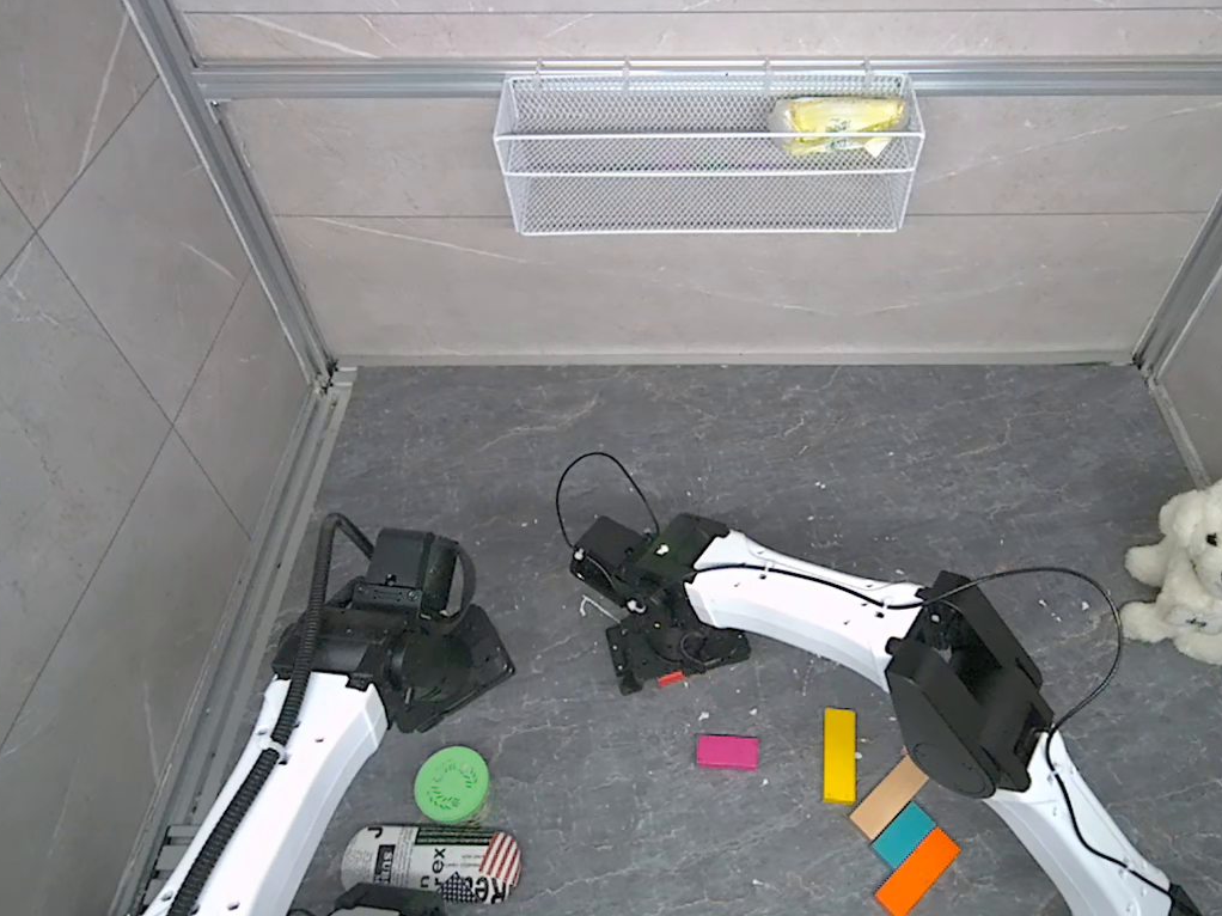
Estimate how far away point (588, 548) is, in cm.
76.7
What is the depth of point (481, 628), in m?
0.736
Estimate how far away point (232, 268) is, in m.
1.063
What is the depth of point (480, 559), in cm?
103.2
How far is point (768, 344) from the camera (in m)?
1.259
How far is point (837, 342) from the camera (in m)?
1.256
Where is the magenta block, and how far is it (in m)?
(726, 753), 0.881 m
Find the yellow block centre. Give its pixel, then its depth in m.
(838, 763), 0.861 m
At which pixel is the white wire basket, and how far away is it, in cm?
(773, 159), 90.8 cm
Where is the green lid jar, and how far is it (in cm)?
(451, 785), 81.8 cm
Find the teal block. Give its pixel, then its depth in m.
(905, 835), 0.821 m
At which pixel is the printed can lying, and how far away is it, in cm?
(460, 863), 78.2 cm
